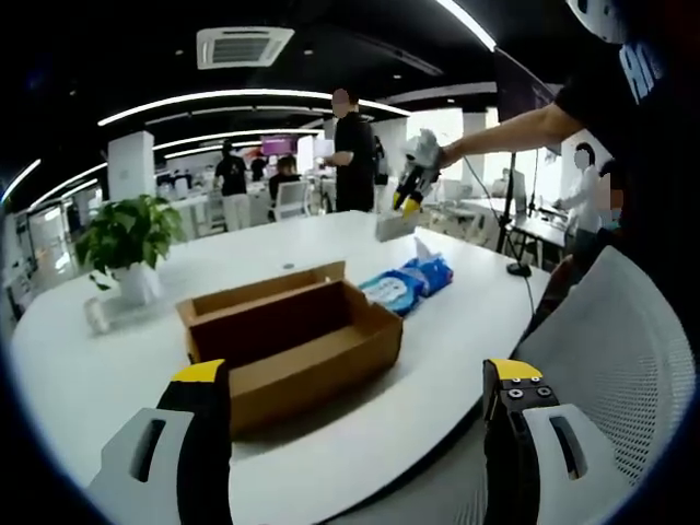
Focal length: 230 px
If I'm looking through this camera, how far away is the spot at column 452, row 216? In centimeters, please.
Roughly 380.2 centimeters.

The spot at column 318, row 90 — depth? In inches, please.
Roughly 161.8 inches.

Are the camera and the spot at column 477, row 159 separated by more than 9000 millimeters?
No.

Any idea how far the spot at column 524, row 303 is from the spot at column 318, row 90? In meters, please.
Roughly 5.515 meters.

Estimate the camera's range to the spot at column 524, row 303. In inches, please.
Roughly 19.1 inches.

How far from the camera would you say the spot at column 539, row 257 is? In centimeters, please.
Roughly 169.0 centimeters.

